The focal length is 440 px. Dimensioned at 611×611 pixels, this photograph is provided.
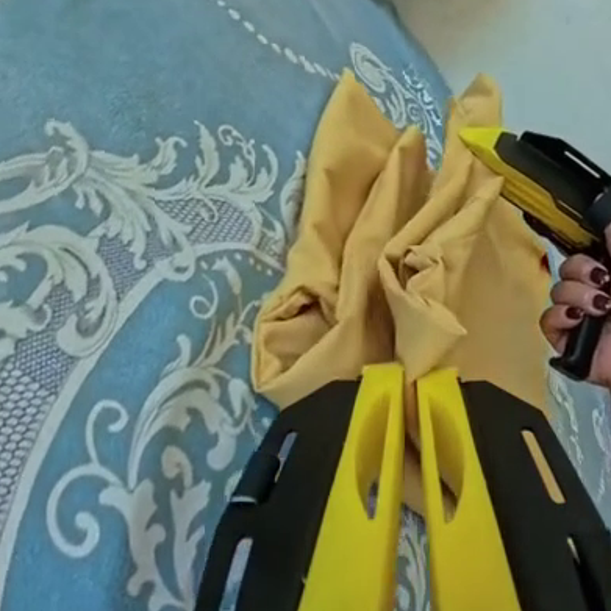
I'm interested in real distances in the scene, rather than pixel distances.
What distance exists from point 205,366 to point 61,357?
0.063 m

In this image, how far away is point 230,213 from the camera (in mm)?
248

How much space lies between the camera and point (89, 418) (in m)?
0.148

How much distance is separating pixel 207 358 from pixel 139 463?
0.058 meters

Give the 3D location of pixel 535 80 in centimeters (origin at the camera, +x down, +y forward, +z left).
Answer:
(-48.6, 77.0, -43.8)

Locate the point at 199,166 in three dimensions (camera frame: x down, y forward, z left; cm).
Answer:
(-7.9, 24.6, 6.1)

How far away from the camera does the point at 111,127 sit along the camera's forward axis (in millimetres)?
211

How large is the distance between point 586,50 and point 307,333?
893mm

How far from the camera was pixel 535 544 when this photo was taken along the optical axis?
61 millimetres

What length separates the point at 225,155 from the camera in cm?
26.7

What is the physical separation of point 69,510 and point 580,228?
30.4cm

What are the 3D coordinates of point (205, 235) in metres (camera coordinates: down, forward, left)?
(-0.036, 0.227, 0.052)

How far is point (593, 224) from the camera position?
0.763ft

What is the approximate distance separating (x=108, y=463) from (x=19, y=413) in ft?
0.118

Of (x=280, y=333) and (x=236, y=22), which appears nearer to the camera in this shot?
(x=280, y=333)

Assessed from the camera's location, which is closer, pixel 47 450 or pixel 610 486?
pixel 47 450

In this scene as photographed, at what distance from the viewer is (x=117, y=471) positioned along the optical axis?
0.475 feet

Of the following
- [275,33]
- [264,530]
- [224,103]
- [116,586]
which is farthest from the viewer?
[275,33]

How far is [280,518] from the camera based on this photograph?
76 millimetres

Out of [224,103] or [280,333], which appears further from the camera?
[224,103]

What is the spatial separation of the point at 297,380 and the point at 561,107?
2.983ft

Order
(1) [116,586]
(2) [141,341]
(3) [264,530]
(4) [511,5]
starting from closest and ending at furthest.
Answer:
(3) [264,530] < (1) [116,586] < (2) [141,341] < (4) [511,5]

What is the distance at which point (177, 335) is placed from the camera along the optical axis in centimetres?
19.0
